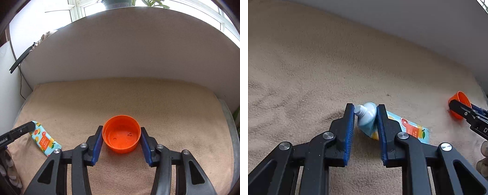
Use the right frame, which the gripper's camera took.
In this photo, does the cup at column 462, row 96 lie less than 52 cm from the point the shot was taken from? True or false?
True
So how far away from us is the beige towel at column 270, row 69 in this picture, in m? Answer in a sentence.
The beige towel at column 270, row 69 lies at roughly 0.119 m from the camera.
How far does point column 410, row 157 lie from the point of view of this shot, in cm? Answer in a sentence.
From the viewpoint of this photo, point column 410, row 157 is 6.8 cm away.
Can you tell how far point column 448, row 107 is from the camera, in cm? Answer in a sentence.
Relative to the camera, point column 448, row 107 sits at a depth of 21.5 cm.
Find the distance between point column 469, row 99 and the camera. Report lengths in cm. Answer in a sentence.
The z-distance from the camera to point column 469, row 99 is 27.1 cm.
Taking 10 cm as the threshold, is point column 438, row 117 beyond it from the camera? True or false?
True
